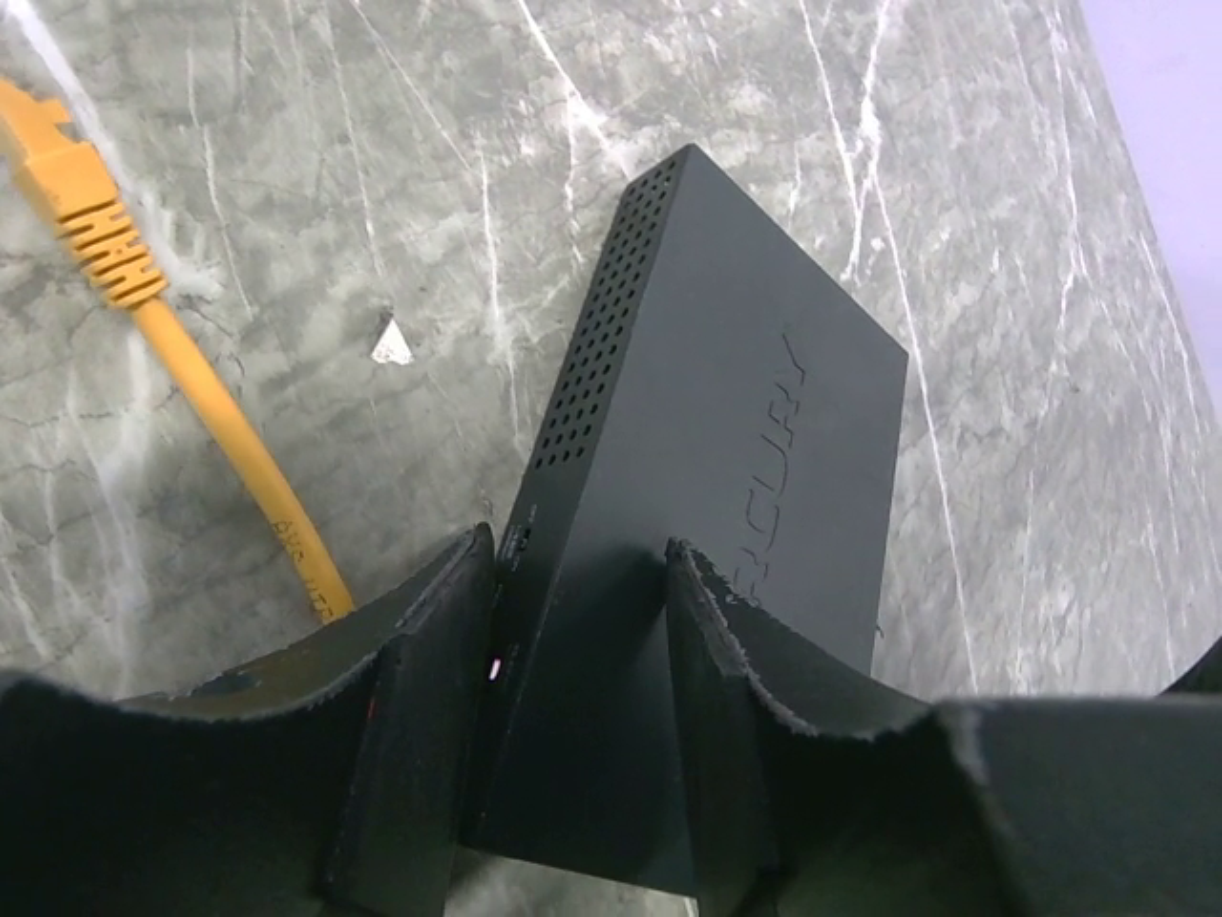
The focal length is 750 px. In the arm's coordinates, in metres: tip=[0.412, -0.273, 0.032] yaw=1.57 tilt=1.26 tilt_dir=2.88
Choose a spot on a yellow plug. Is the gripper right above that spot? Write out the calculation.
Yellow plug: at (65, 182)
Where the gripper would land: (578, 552)
Offset right in the image ≈ -0.093 m
Offset up in the image ≈ 0.049 m
Image right, in the arm's axes = (cos(yaw), sin(yaw)) = (cos(1.57), sin(1.57)) = (0.001, 1.000)
Image up, in the arm's axes = (-sin(yaw), cos(yaw)) = (-1.000, 0.001)
Move = offset right × image right + offset up × image up = -0.093 × (0.001, 1.000) + 0.049 × (-1.000, 0.001) = (-0.049, -0.093) m
New position = tip + move = (0.412, -0.273) + (-0.049, -0.093) = (0.363, -0.366) m
Distance to move = √((-0.049)² + (-0.093)²) = 0.105 m
Lined up (within 0.02 m)? 0.105 ≥ 0.02, so no
